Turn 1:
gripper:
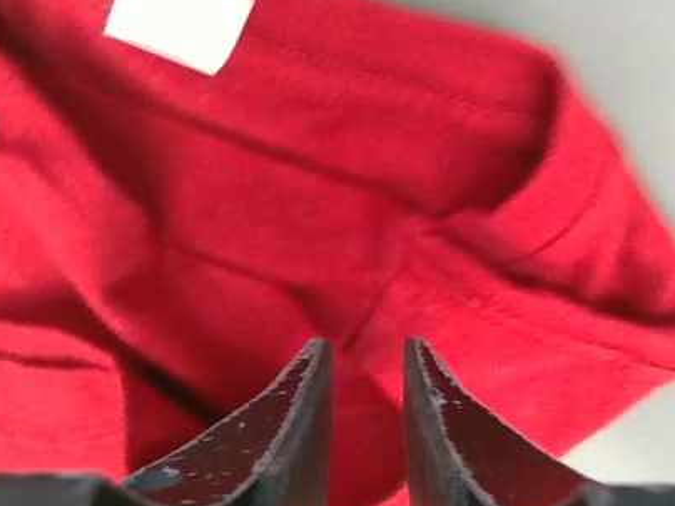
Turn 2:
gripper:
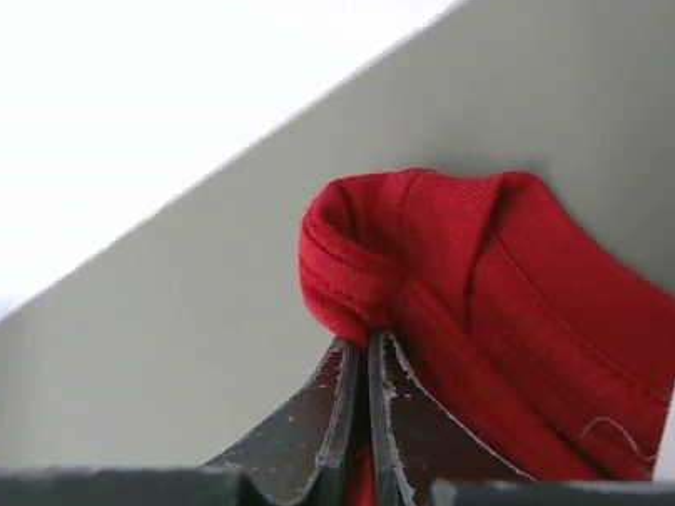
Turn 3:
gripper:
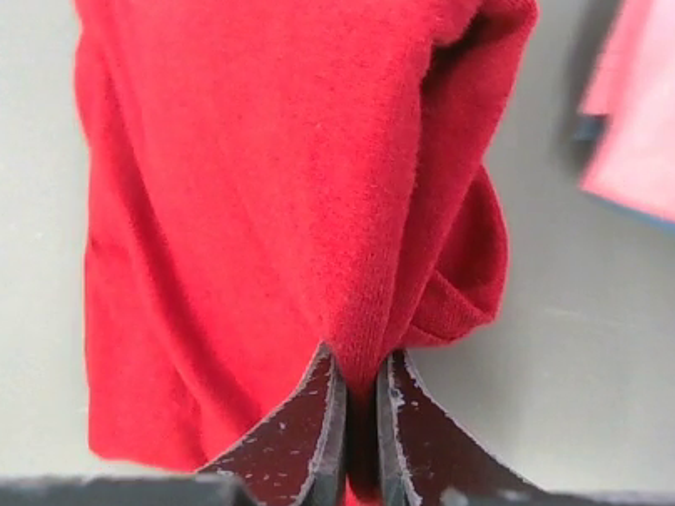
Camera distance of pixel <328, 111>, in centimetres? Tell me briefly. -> 13.7cm or so.
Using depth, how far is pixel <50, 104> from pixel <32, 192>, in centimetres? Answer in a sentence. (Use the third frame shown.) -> The distance is about 4.3cm.
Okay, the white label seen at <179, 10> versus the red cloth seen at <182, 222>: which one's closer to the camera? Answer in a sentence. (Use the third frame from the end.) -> I'd say the white label.
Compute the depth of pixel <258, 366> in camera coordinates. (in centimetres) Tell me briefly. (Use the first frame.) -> Close to 19.0cm.
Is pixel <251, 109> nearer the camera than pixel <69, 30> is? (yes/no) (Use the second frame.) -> no
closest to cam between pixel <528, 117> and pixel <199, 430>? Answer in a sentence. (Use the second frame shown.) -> The nearer one is pixel <528, 117>.
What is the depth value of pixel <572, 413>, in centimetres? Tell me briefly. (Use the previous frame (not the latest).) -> About 11.7cm from the camera.
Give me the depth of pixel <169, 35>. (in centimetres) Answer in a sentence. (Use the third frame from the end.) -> It's 14.7cm away.
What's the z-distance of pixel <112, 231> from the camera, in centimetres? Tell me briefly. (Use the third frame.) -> Somewhere near 28.4cm.
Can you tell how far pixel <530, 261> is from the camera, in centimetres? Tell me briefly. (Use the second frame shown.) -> About 12.6cm.
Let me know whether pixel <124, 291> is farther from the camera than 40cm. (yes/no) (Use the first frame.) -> no
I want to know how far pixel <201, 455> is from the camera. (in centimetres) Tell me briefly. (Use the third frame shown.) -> 29.1cm, roughly.
